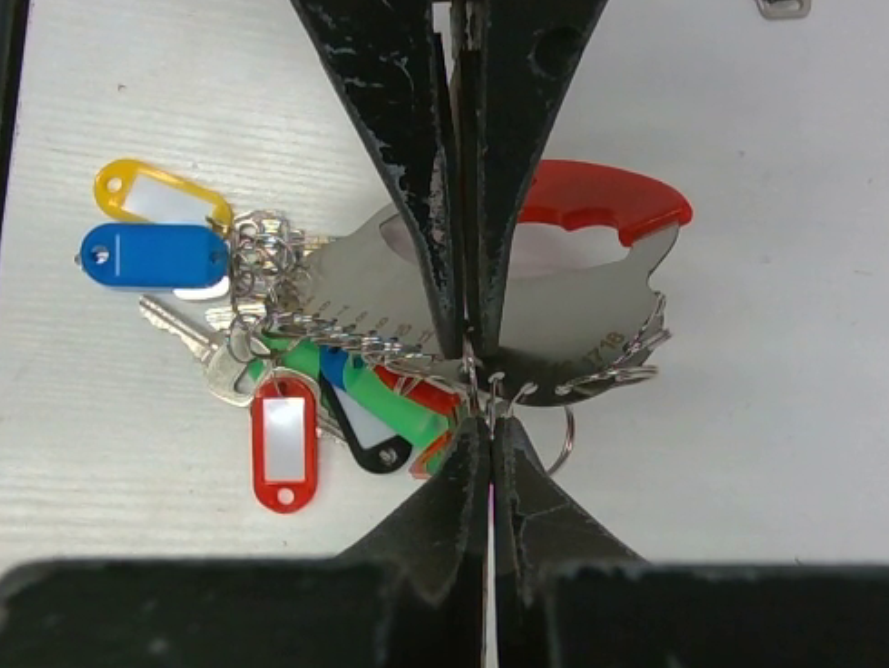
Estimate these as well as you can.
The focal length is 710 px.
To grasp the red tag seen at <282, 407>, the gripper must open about 0.02 m.
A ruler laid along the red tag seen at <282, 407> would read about 0.05 m.
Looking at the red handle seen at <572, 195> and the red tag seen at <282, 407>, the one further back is the red tag.
